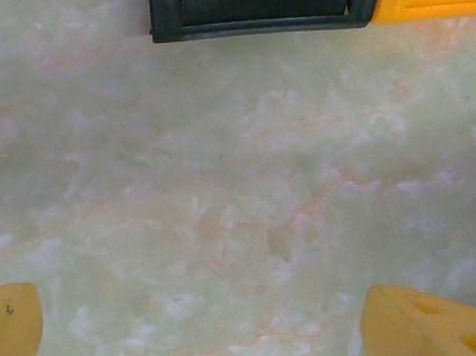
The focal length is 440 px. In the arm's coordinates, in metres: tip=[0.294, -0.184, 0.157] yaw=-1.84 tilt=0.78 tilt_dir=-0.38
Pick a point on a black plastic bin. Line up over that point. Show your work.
Black plastic bin: at (263, 10)
Spot straight below the gripper: (172, 267)
Offset right in the picture ≈ 0.041 m
Offset up in the picture ≈ 0.131 m
Picture right, in the arm's axes = (cos(yaw), sin(yaw)) = (cos(-1.84), sin(-1.84)) = (-0.266, -0.964)
Picture up, in the arm's axes = (-sin(yaw), cos(yaw)) = (0.964, -0.266)
Move = offset right * picture right + offset up * picture up = 0.041 * (-0.266, -0.964) + 0.131 * (0.964, -0.266) = (0.115, -0.074) m
Goal = tip + move = (0.294, -0.184) + (0.115, -0.074) = (0.409, -0.258) m
Length of the move = sqrt(0.115^2 + (-0.074)^2) = 0.137 m
Lined up already (within 0.02 m)? 0.137 >= 0.02, so no
